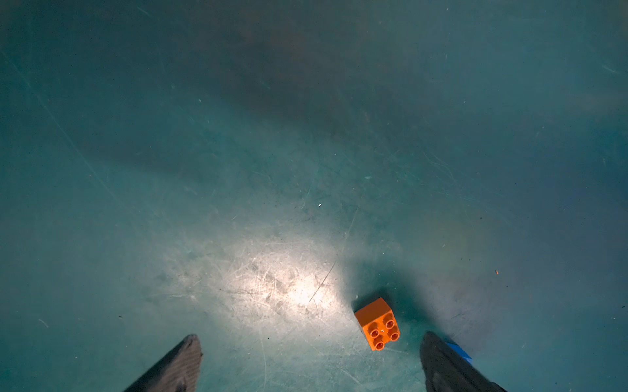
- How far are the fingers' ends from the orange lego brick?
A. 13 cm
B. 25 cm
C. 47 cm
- A.
